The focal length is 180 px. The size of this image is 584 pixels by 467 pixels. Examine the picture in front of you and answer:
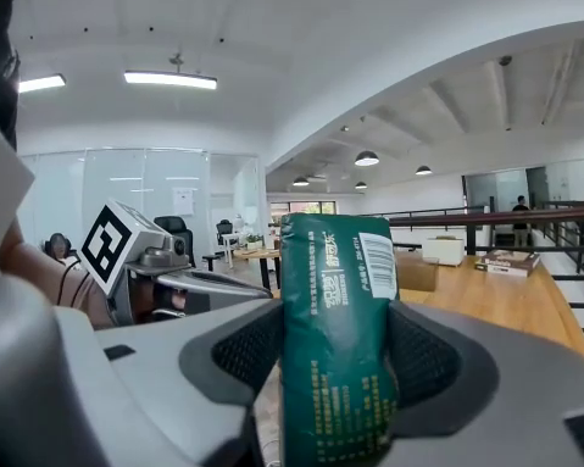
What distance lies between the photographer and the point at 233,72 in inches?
97.65

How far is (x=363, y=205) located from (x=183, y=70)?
23.083 ft

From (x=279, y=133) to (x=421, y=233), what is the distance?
5697 millimetres

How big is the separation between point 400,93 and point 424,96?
3.071 meters

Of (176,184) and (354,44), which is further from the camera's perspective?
(176,184)

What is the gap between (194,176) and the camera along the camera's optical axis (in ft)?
10.329

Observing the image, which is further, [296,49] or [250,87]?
[250,87]

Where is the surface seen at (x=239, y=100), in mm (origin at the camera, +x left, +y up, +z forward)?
(1188, 2645, 3245)

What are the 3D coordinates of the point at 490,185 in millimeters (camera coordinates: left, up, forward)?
(-6212, 1375, 3615)

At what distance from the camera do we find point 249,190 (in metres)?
3.999

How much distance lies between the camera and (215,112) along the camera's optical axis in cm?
321.4

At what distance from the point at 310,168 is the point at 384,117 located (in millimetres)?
3199

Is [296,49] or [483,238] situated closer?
[296,49]

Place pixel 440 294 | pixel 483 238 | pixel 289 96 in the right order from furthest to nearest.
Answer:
pixel 483 238, pixel 289 96, pixel 440 294

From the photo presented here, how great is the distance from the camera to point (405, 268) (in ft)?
2.044

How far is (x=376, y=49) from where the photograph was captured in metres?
1.180

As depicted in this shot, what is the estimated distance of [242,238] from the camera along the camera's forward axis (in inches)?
82.61

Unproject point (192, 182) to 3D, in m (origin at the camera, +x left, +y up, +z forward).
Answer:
(1.805, 0.861, 3.136)

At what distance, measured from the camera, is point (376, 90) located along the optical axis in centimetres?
127.3

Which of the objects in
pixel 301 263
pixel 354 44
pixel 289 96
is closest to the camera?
pixel 301 263

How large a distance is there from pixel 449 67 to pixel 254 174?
3.575 meters

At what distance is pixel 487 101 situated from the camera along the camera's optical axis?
7.050 feet

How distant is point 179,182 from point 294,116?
88.89 inches
